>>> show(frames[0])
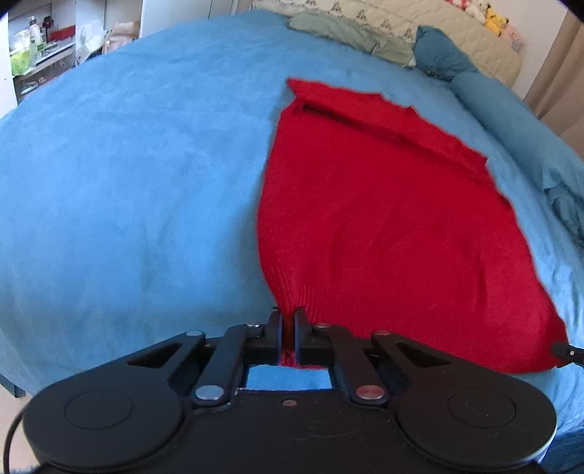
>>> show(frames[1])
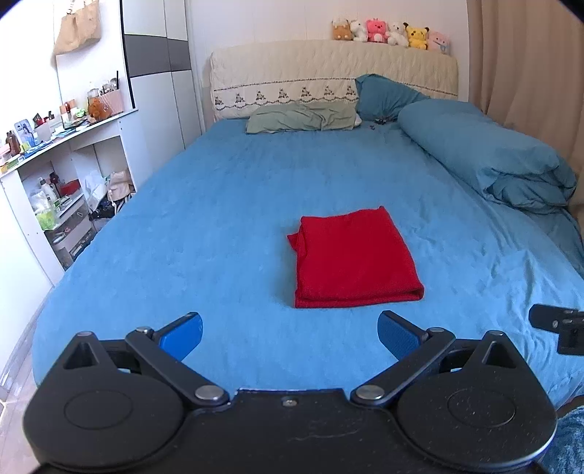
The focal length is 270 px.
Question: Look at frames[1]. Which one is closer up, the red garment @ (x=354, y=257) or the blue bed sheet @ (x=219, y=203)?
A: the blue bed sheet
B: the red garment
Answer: B

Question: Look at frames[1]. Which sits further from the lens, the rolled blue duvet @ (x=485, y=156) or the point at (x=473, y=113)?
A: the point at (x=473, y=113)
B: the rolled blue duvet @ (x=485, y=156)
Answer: A

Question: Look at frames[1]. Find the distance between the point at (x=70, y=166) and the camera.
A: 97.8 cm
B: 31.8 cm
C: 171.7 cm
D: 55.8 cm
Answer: A

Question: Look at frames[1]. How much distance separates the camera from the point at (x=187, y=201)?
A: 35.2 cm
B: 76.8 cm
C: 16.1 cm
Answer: B

